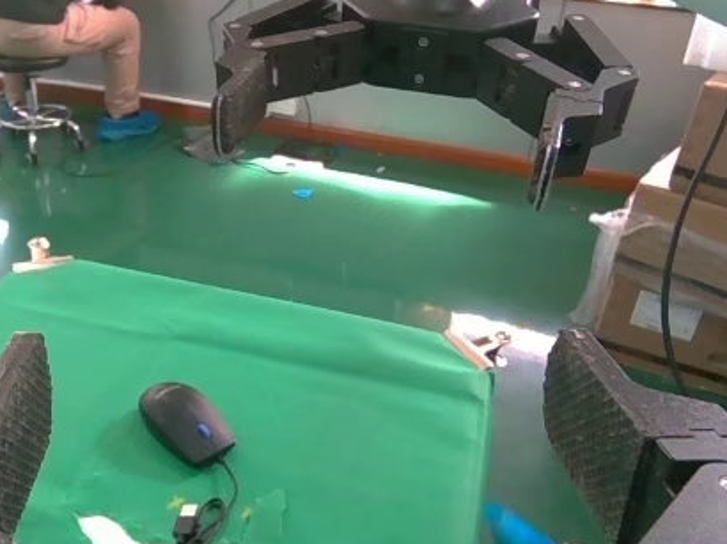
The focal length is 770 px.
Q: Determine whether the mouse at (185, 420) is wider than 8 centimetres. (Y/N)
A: N.
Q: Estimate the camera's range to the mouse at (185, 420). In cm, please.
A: 67.6
